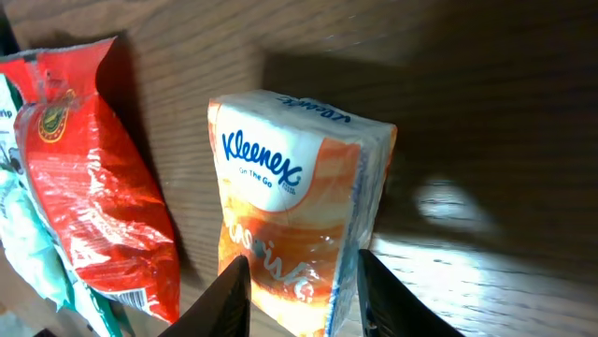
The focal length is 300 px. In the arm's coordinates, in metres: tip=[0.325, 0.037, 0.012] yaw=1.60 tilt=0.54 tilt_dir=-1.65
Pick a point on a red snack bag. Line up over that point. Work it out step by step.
Red snack bag: pixel (92, 185)
Spot straight below the gripper: (295, 278)
Offset right in the image: about -0.117 m
Offset up in the image: about 0.004 m
Image right, in the arm's axes = (cos(yaw), sin(yaw)) = (cos(1.60), sin(1.60)) = (-0.029, 1.000)
Image up, in the arm's axes = (-sin(yaw), cos(yaw)) = (-1.000, -0.029)
Move = offset right * image right + offset up * image up = -0.117 * (-0.029, 1.000) + 0.004 * (-1.000, -0.029) = (-0.001, -0.117) m
Goal = tip + move = (0.325, 0.037) + (-0.001, -0.117) = (0.324, -0.080) m
Length of the move = sqrt((-0.001)^2 + (-0.117)^2) = 0.117 m
Lined up before the move (within 0.02 m)? 0.117 >= 0.02, so no
